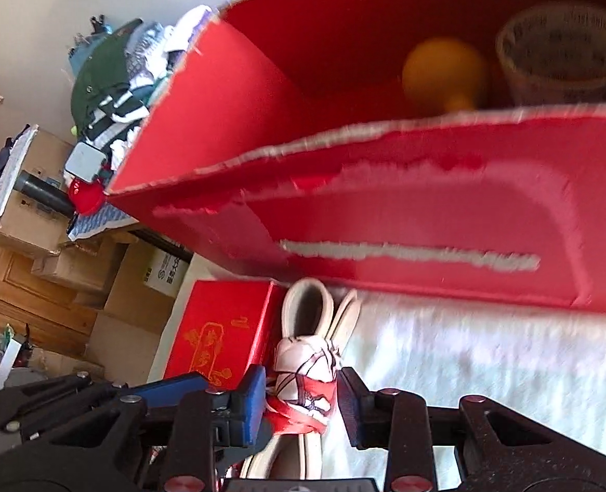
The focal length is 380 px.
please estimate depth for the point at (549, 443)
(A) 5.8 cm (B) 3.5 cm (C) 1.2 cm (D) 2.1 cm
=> A
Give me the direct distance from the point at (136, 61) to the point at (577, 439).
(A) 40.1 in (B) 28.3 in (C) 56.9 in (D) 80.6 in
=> B
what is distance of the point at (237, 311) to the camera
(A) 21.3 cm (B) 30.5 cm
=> A
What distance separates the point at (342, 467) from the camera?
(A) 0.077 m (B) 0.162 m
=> B
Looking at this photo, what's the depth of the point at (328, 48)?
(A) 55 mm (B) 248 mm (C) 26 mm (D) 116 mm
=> B
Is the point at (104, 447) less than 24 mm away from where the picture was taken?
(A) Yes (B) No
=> B
